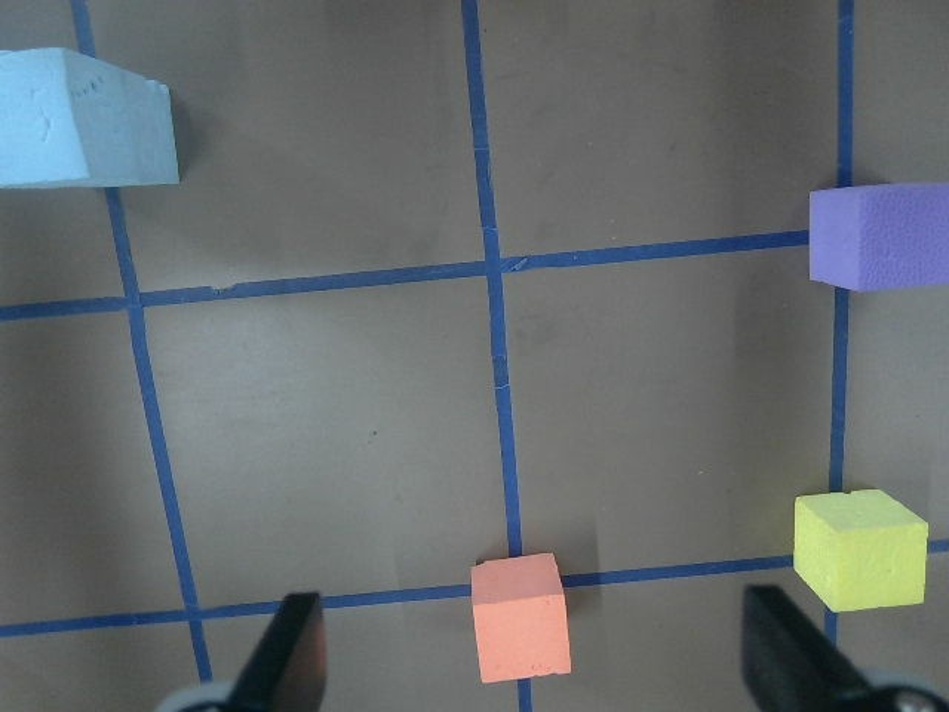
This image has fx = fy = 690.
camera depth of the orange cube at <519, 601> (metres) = 0.450
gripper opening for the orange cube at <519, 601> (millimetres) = 60
